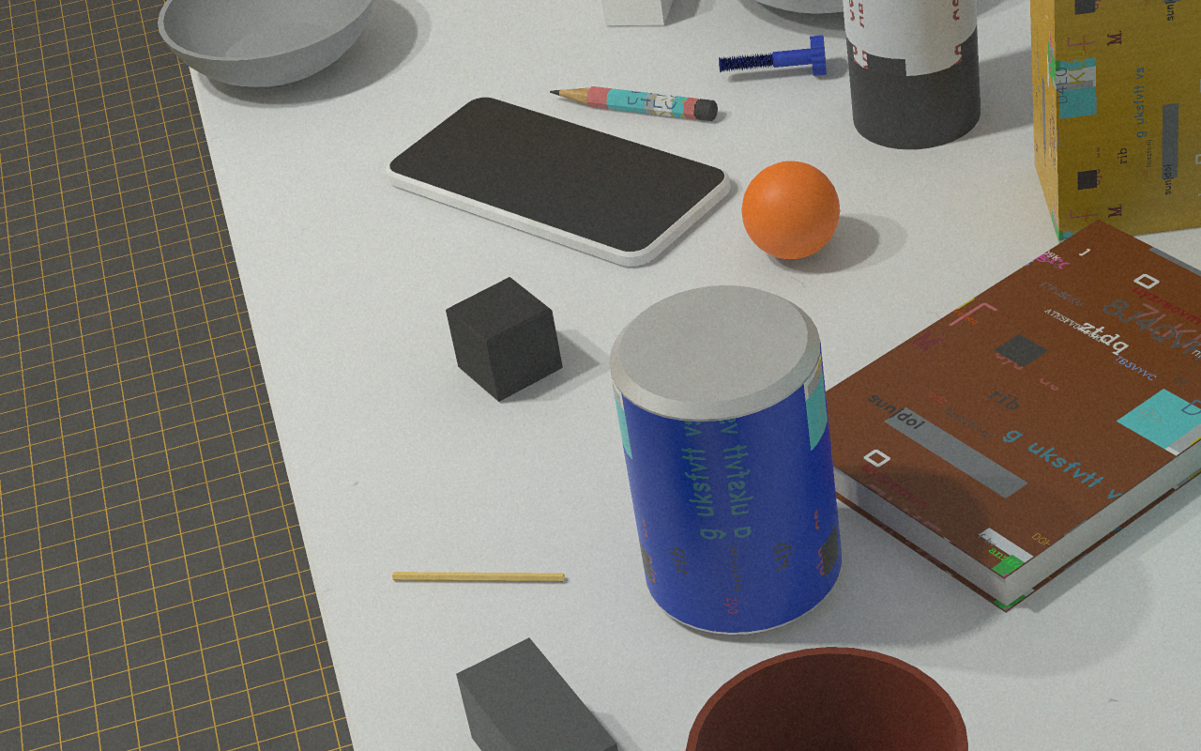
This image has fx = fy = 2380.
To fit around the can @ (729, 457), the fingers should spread 0.072 m.
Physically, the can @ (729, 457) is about 0.126 m in length.
